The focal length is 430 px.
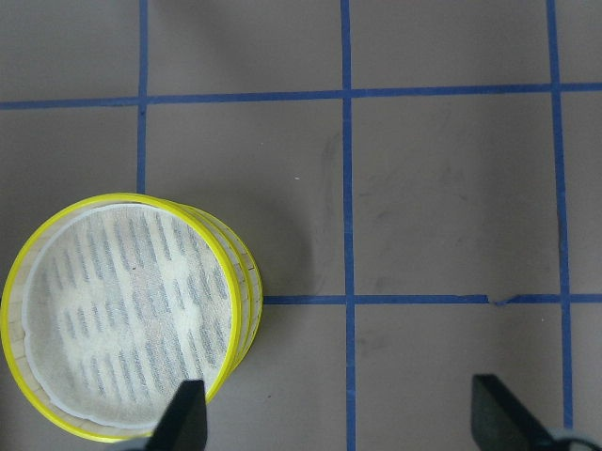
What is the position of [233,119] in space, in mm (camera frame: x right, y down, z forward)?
(-85, -120, 507)

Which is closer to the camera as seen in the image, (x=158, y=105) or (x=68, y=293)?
(x=68, y=293)

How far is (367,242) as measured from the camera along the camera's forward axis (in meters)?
0.492

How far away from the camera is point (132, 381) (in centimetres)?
41.3

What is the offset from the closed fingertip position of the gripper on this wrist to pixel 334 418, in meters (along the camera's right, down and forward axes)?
(0.020, 0.159, 0.325)

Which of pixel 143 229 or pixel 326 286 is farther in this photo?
pixel 326 286

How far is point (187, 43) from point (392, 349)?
1.403 feet

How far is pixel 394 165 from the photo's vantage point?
0.494 meters

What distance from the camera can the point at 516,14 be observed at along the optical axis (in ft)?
1.624

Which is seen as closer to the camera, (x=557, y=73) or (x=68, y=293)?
(x=68, y=293)

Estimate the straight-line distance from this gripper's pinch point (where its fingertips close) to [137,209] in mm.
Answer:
317

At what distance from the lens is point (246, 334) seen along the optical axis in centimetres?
41.9

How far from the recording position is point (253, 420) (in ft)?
1.607

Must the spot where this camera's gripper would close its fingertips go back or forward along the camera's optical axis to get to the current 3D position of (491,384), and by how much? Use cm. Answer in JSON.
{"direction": "back", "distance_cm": 2.4}

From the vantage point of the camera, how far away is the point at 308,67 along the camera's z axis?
50.5 cm

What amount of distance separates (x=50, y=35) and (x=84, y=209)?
274mm

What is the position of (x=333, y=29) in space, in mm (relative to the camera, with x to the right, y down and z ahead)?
(31, -225, 506)

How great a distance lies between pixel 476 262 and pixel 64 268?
1.407 ft

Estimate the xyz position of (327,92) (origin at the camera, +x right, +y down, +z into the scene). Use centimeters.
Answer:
(2.5, -15.1, 50.2)

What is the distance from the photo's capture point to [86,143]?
1.692ft

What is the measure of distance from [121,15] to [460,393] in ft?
1.933

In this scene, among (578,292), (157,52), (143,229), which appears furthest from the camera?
(157,52)

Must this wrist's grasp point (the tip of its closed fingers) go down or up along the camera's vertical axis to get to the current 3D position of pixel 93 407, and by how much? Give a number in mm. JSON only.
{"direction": "down", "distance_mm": 114}

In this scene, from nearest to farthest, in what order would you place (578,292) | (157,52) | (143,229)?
(143,229)
(578,292)
(157,52)

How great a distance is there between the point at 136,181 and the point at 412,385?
392 mm

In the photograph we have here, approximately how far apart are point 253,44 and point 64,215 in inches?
11.13

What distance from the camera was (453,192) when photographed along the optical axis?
48.9 cm
